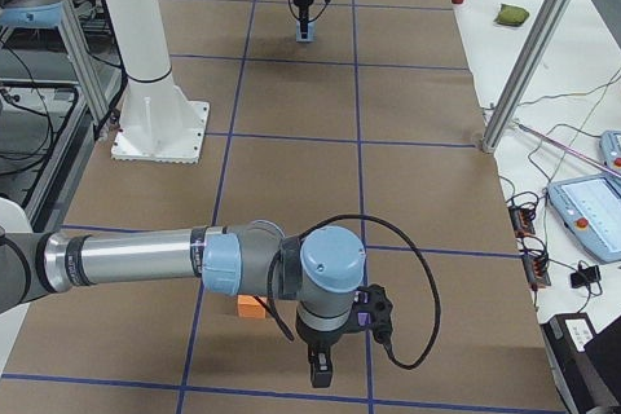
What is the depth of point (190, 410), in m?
0.993
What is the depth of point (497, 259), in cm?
120.8
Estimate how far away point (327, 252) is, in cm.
54.6
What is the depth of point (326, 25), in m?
1.842
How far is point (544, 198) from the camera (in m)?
1.459
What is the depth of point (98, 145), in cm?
143.7
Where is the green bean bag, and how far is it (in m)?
(510, 14), 2.016 m
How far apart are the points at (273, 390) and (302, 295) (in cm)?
50.3
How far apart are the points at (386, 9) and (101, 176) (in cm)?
131.2
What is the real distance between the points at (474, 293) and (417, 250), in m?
0.171
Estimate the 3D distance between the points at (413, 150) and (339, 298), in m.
1.003
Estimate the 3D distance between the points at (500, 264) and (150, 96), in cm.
101.9
